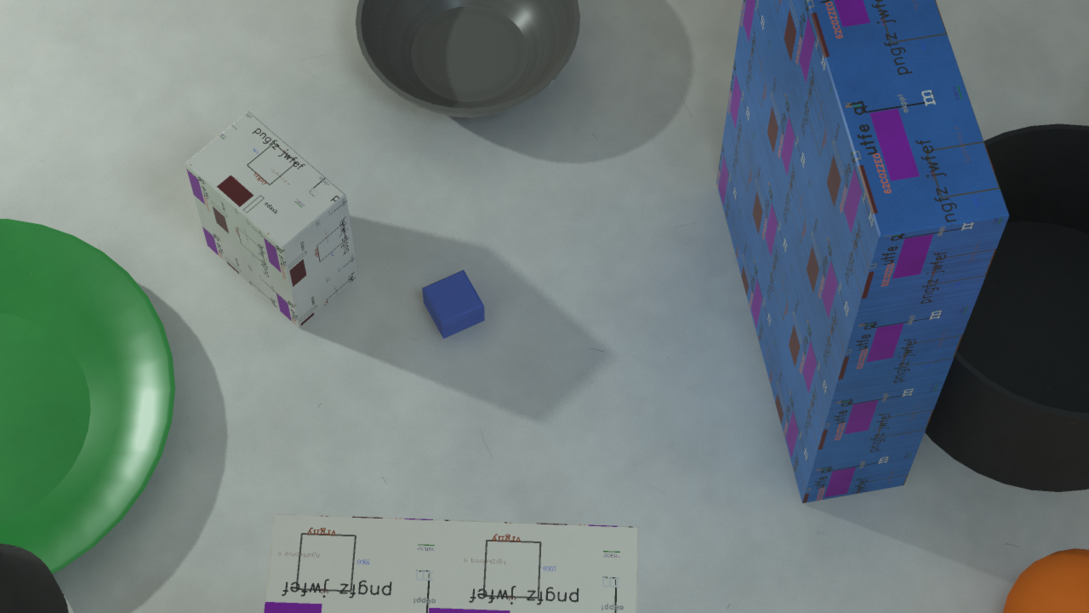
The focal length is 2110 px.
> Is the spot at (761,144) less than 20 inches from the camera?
Nope
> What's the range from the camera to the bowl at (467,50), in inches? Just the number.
48.5
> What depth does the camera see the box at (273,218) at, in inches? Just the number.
42.6
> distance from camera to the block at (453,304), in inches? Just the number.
44.7
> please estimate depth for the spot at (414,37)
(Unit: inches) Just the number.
48.7
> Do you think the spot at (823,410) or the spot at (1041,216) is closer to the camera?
spot at (823,410)
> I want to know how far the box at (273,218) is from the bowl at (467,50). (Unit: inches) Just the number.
8.1
